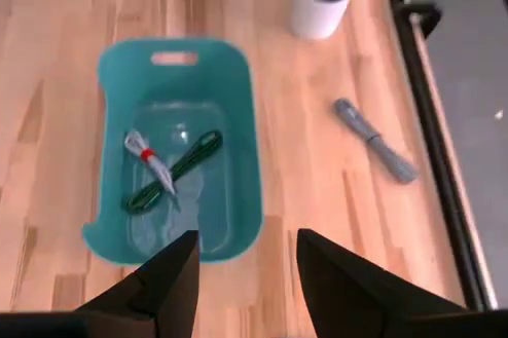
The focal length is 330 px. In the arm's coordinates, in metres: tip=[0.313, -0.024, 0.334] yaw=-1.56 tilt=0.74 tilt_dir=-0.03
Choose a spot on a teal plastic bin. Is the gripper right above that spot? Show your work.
Teal plastic bin: pixel (175, 81)
Where the gripper would land: (220, 298)
Offset right in the image ≈ -0.067 m
Offset up in the image ≈ 0.290 m
Image right, in the arm's axes = (cos(yaw), sin(yaw)) = (cos(-1.56), sin(-1.56)) = (0.011, -1.000)
Image up, in the arm's axes = (-sin(yaw), cos(yaw)) = (1.000, 0.011)
Move = offset right × image right + offset up × image up = -0.067 × (0.011, -1.000) + 0.290 × (1.000, 0.011) = (0.289, 0.070) m
Goal = tip + move = (0.313, -0.024) + (0.289, 0.070) = (0.602, 0.046) m
Length of the move = √(0.289² + 0.070²) = 0.297 m
Lined up (within 0.02 m)? 0.297 ≥ 0.02, so no
